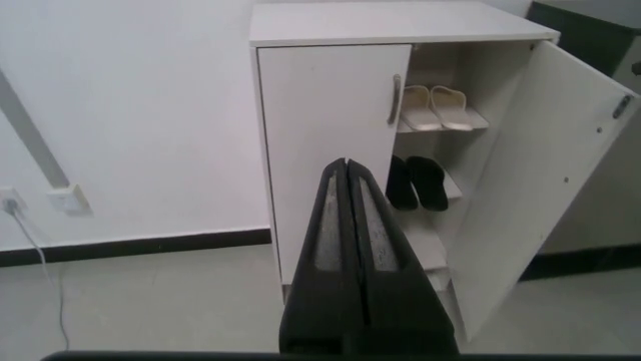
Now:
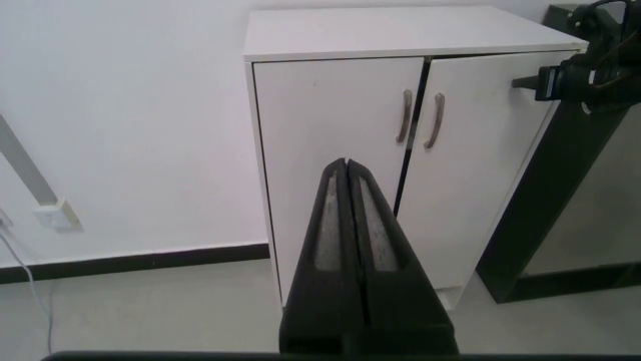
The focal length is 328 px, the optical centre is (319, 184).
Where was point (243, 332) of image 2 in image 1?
[245, 311]
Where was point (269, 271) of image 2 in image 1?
[271, 256]
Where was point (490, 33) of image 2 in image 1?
[473, 24]
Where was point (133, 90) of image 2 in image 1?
[144, 79]
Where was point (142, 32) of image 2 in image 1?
[153, 24]
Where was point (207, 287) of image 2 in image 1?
[211, 269]
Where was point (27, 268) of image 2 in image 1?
[40, 250]
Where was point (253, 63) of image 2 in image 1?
[258, 48]
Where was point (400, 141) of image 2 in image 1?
[390, 123]
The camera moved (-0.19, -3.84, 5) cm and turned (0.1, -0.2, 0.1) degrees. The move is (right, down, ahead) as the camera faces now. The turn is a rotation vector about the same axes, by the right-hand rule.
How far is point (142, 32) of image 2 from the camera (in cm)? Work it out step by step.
Same point in image 1: (153, 24)
Lens distortion: small
Without the rotation = (153, 24) rotated by (-0.1, 0.2, -0.1) degrees = (154, 25)
Disparity in x = 154 - 142 = 12 px
Pixels from centre = 154 - 319 = -165 px
Depth = (focal length × move right - pixels from centre × move ahead) / disparity = (328 × (-0.19) - (-165) × 5) / 12 = (-62.32 - (-825)) / 12 = 762.68 / 12 = 63.6 cm
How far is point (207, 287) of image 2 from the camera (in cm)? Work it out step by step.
Same point in image 1: (211, 269)
Lens distortion: small
Without the rotation = (211, 269) rotated by (-0.1, 0.2, -0.1) degrees = (212, 270)
Disparity in y = 270 - 287 = -17 px
Pixels from centre = 270 - 184 = 86 px
Depth = (focal length × move down - pixels from centre × move ahead) / disparity = (328 × (-3.84) - 86 × 5) / (-17) = (-1259.52 - 430) / (-17) = -1689.52 / (-17) = 99.4 cm
